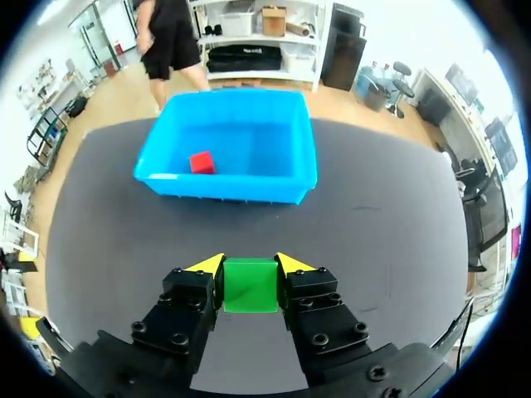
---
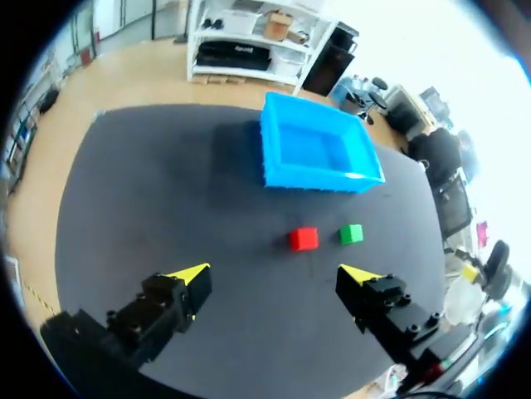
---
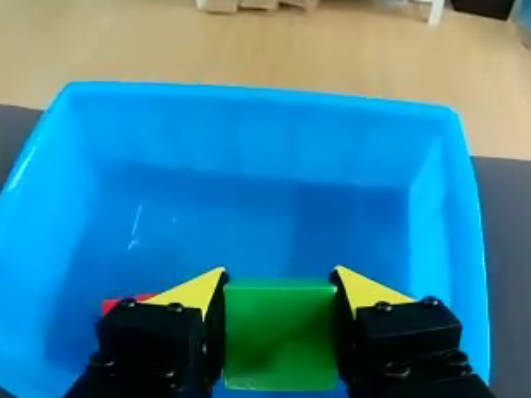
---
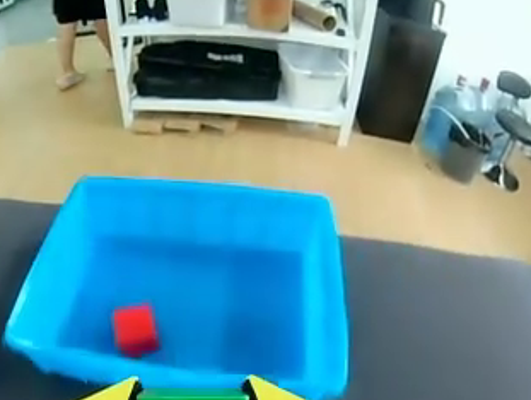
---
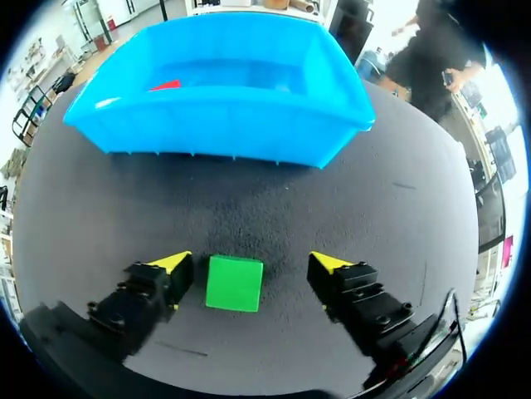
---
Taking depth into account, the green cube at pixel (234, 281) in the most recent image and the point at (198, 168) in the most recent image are 9.1 centimetres apart.
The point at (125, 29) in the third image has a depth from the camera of 151.9 centimetres.
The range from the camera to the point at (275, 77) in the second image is 138.6 centimetres.
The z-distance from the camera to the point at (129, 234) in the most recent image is 11.6 centimetres.
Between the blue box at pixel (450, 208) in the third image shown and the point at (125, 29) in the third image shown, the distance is 175.3 centimetres.
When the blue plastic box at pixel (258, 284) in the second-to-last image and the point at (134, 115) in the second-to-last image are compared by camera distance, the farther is the point at (134, 115) in the second-to-last image.
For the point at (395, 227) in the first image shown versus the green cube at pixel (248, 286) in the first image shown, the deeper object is the point at (395, 227) in the first image shown.
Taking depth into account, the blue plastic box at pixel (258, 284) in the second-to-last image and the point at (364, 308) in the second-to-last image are 10.2 centimetres apart.
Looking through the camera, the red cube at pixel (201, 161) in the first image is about 23.9 centimetres away.
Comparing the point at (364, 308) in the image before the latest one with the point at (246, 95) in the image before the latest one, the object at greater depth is the point at (246, 95) in the image before the latest one.
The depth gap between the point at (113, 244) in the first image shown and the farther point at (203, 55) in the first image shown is 101.1 centimetres.
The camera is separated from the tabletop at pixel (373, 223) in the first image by 22.8 centimetres.
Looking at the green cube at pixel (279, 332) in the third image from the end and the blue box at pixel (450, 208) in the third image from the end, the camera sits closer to the green cube.
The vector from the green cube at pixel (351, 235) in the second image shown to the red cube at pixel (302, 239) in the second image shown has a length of 9.5 centimetres.
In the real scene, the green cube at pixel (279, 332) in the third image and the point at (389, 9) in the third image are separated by 171.2 centimetres, point to point.
